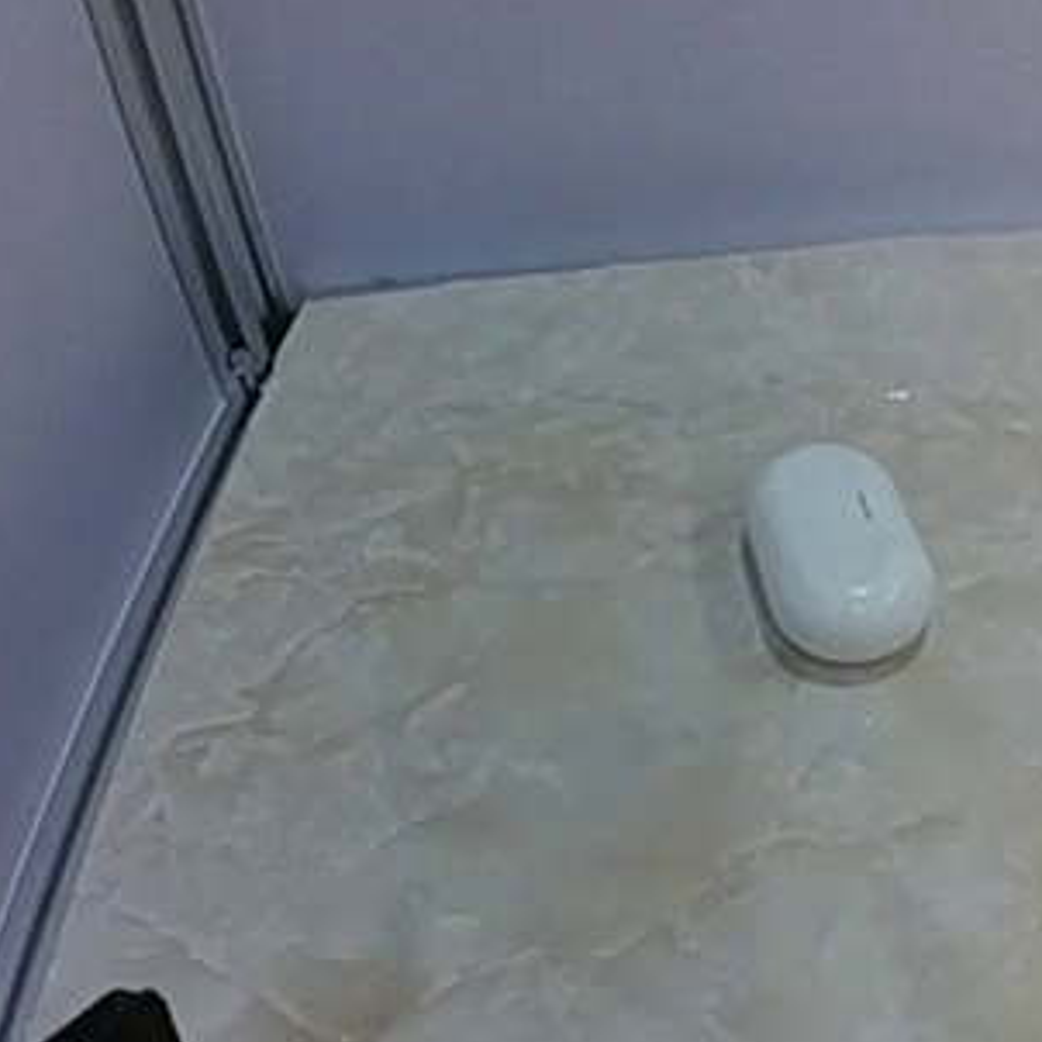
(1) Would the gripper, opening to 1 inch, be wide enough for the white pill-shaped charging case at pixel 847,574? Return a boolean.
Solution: false
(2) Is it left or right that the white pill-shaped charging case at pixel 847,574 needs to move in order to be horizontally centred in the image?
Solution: left
